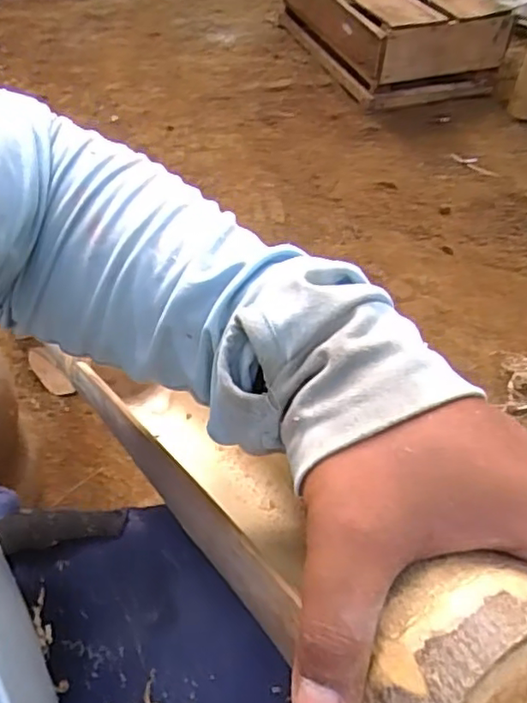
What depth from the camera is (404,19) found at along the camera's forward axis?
1334mm

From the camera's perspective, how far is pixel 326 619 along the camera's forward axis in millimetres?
181

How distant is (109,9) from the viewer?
5.699ft

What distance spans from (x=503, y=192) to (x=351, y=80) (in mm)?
476

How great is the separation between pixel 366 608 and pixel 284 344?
0.280ft

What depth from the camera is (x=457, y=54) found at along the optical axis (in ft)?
4.585

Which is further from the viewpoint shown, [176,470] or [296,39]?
[296,39]

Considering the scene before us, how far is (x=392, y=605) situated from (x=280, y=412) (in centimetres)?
7.0

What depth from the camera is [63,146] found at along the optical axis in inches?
11.04

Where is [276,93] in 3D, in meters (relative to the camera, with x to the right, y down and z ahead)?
(0.032, -0.640, 1.495)

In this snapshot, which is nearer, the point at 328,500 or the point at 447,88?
the point at 328,500

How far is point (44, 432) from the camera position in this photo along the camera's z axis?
2.814 ft

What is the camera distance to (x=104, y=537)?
1.171 ft

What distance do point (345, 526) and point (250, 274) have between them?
0.102 metres

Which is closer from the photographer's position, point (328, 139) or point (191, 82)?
point (328, 139)

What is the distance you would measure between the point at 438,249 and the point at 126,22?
121.6 cm

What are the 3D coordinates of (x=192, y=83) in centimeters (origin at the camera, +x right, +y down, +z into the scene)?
(-18.1, -68.3, 152.9)

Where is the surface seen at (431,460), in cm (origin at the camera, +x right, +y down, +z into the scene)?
(5.1, 3.3, 19.1)

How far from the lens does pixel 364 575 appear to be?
0.601 feet

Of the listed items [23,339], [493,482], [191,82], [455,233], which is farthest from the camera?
[191,82]

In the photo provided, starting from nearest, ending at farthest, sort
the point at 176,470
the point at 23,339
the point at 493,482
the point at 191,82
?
the point at 493,482
the point at 176,470
the point at 23,339
the point at 191,82

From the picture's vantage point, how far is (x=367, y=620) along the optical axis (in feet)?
0.595

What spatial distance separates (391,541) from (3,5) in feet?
6.344
